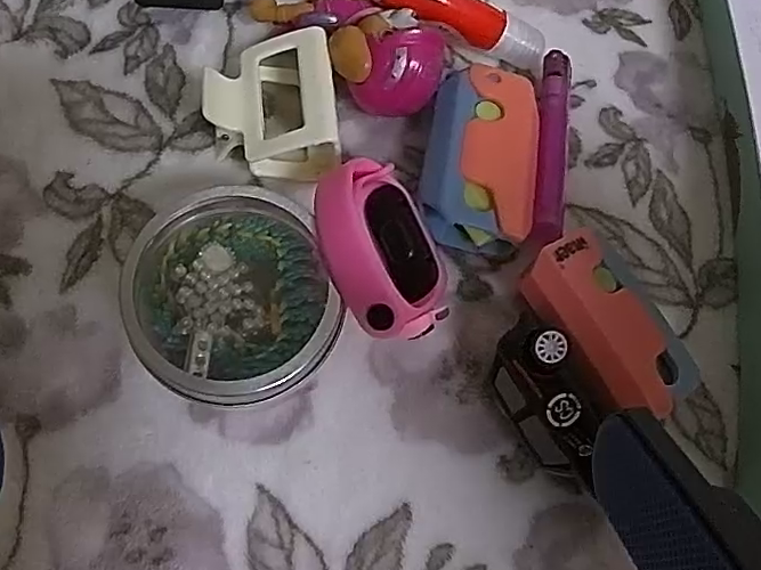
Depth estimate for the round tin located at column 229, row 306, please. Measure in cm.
21.6 centimetres
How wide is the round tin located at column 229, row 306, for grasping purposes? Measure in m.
0.064 metres
